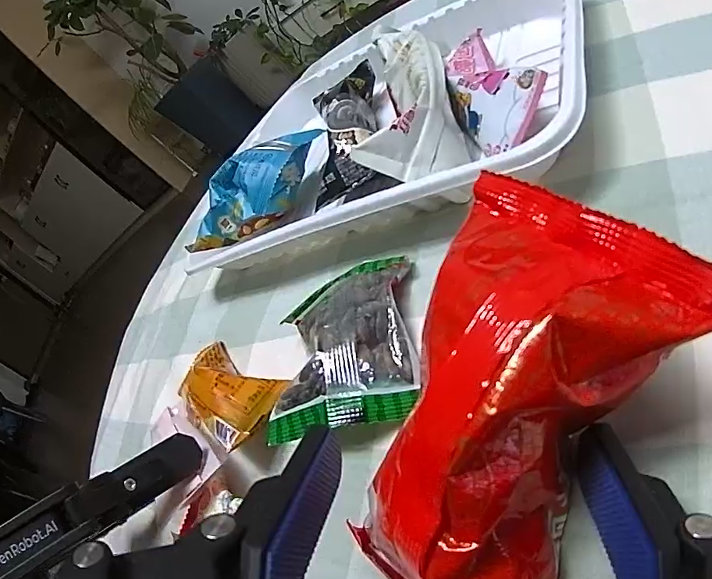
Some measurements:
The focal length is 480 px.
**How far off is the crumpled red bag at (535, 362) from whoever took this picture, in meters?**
About 0.077 meters from the camera.

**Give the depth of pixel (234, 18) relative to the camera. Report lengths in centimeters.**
Roughly 208.4 centimeters from the viewpoint.

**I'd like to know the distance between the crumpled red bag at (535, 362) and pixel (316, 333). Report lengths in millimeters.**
About 121 millimeters apart.

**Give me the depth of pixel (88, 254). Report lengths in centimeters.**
Maybe 392.2 centimeters.

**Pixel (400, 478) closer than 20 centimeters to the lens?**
yes

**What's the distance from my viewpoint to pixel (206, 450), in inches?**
8.0 inches.

